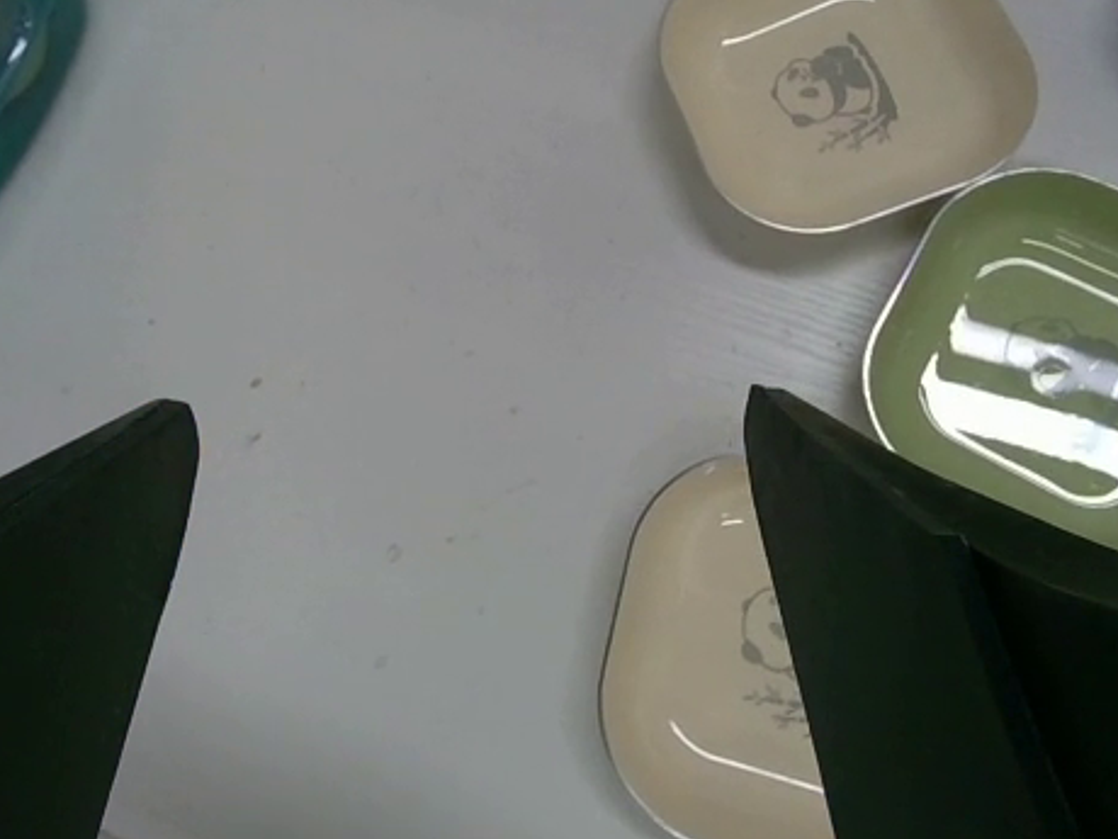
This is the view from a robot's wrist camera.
- How wide should I open the fingers to get around the panda drawing at [834, 91]? No need to be exact.
- 5 cm.
- Can you tell how far the panda drawing at [834, 91] is from the camera? No need to be exact.
- 45 cm.
- Distance between the panda drawing at [834, 91] and the green plate at [1068, 356] please
No need to be exact.
- 15 cm.
